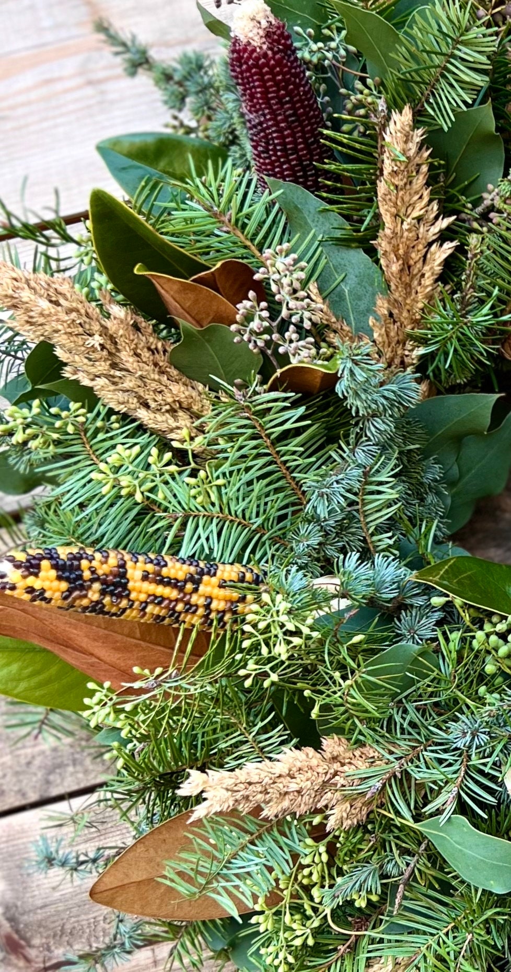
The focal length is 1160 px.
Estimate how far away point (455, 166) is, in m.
0.539
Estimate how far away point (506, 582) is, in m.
0.517
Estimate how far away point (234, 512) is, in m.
0.536
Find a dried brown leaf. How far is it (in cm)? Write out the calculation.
Location: (146, 873)
Opposite edges: (103, 873), (278, 898)
Size in the image = sqrt((278 - 103)^2 + (898 - 873)^2) = 177 px
Real size: about 7.8 cm
Distance = focal length * real size / size in the image = 1160 * 7.8 / 177 = 51.1 cm
